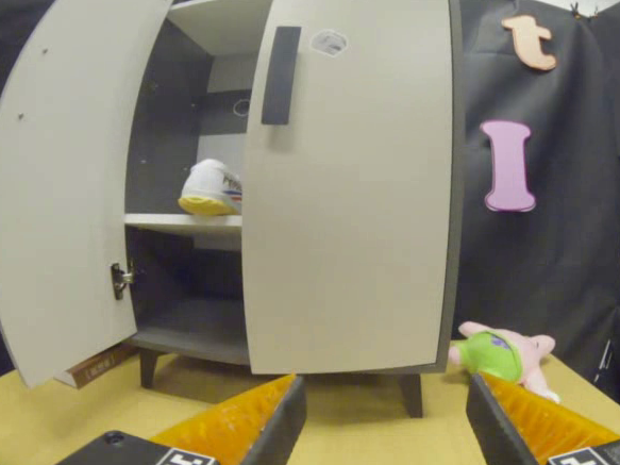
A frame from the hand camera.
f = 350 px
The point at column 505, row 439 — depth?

7.6 cm

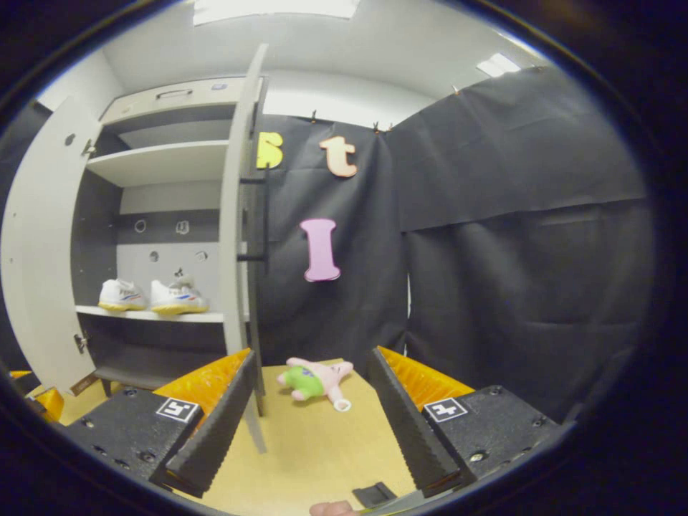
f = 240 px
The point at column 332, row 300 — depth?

100.0 cm

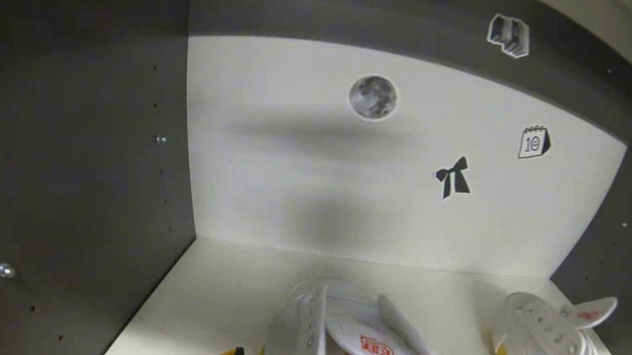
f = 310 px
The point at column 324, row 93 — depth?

22.0 cm

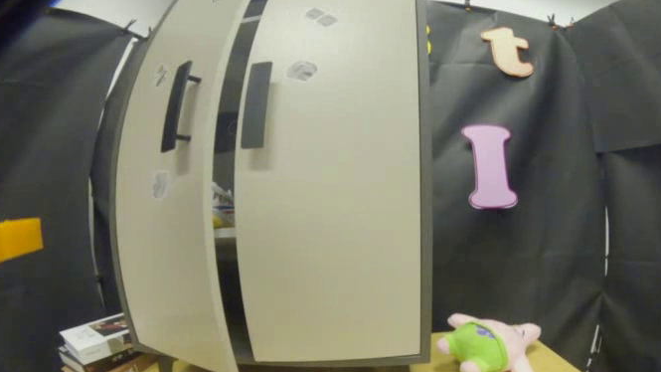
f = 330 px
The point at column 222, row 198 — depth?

46.8 cm

